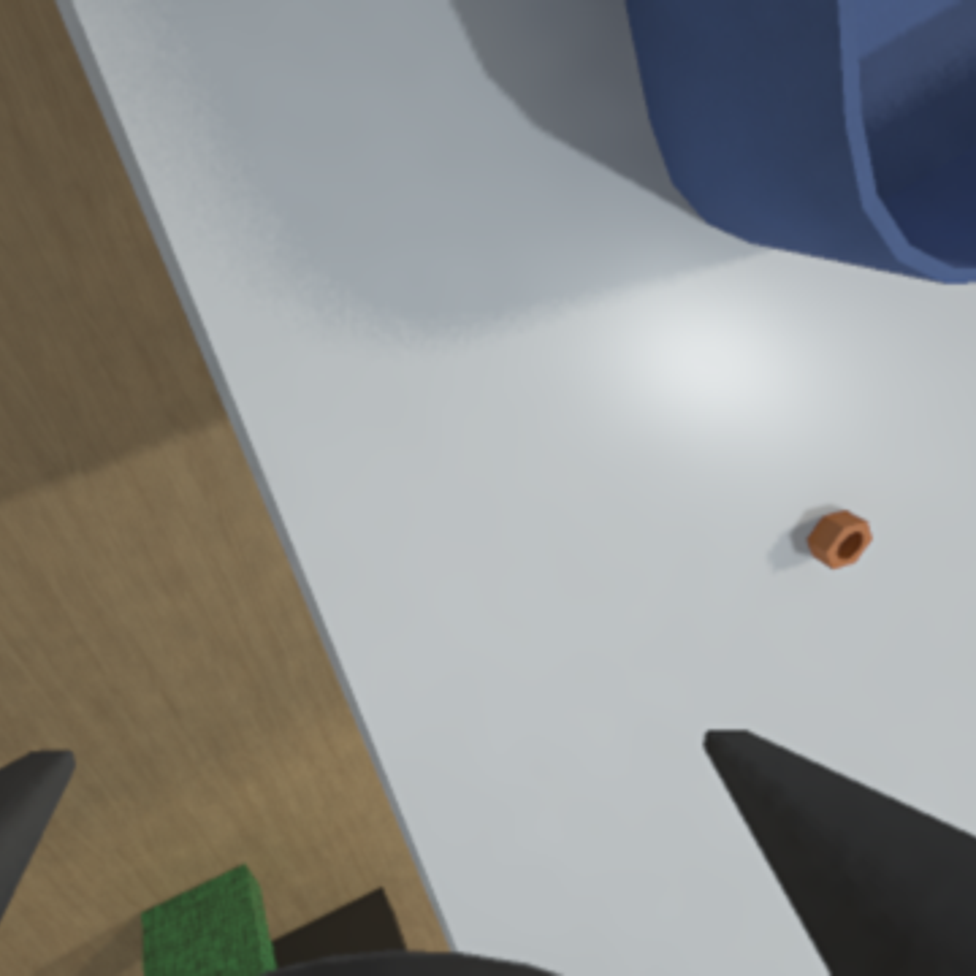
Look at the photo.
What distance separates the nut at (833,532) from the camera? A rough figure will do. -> approximately 180 mm
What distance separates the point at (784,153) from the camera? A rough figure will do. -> approximately 101 mm
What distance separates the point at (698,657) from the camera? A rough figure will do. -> approximately 194 mm
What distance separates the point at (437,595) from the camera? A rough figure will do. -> approximately 155 mm
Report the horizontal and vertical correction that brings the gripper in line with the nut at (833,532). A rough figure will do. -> right 112 mm, then up 4 mm
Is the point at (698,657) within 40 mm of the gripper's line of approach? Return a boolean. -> false
